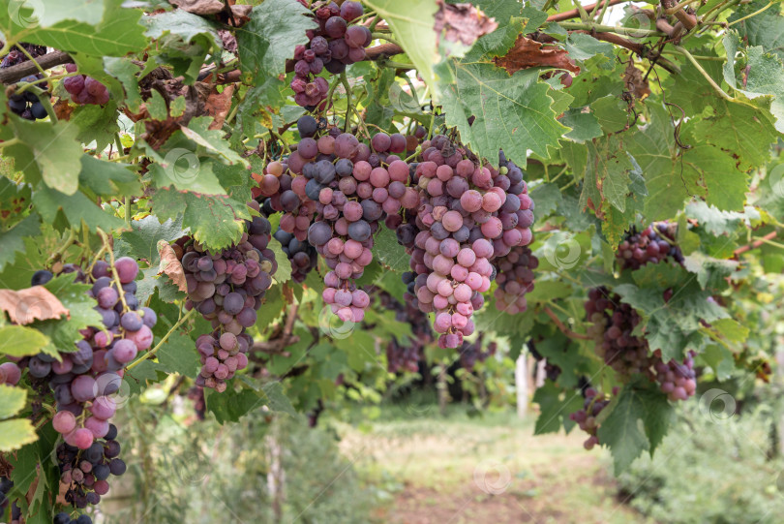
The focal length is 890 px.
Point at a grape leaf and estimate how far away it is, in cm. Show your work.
Pixel: (500, 109)
Endpoints: (445, 66), (557, 143)
Span in the image = √((557 - 445)² + (143 - 66)²) = 136 px
Real span ≈ 11.0 cm
Depth = focal length × real span / span in the image = 890 × 11.0 / 136 = 72.0 cm
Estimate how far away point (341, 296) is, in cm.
72.6
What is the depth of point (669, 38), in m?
0.811
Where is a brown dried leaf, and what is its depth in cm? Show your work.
Pixel: (534, 56)
Endpoints: (494, 58), (579, 68)
Span in the image = √((579 - 494)² + (68 - 58)²) = 86 px
Real span ≈ 6.9 cm
Depth = focal length × real span / span in the image = 890 × 6.9 / 86 = 71.4 cm
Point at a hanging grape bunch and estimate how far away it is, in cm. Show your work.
Pixel: (93, 379)
Endpoints: (70, 520), (118, 259)
Span in the image = √((118 - 70)² + (520 - 259)²) = 265 px
Real span ≈ 18.2 cm
Depth = focal length × real span / span in the image = 890 × 18.2 / 265 = 61.1 cm
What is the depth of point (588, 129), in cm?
79.0
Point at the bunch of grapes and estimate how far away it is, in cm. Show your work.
Pixel: (462, 232)
Endpoints: (442, 347), (473, 155)
Span in the image = √((473 - 442)² + (347 - 155)²) = 194 px
Real span ≈ 15.8 cm
Depth = focal length × real span / span in the image = 890 × 15.8 / 194 = 72.5 cm
